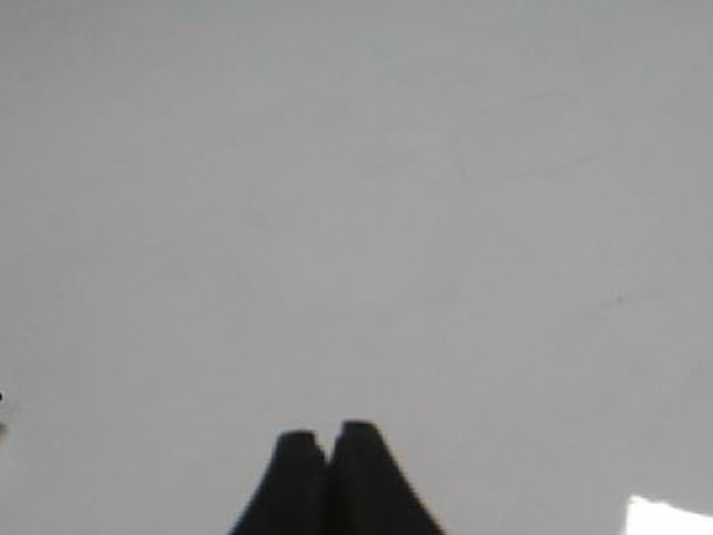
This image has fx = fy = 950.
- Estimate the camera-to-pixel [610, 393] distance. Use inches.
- 13.6 in
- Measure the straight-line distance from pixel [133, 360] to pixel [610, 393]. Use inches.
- 7.8 in
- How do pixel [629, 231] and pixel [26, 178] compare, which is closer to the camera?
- Pixel [629, 231]
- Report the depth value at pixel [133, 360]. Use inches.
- 16.3 in
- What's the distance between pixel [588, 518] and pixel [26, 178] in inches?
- 13.7 in
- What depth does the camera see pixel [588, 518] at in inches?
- 12.6 in
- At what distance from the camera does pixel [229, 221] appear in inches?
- 17.8 in
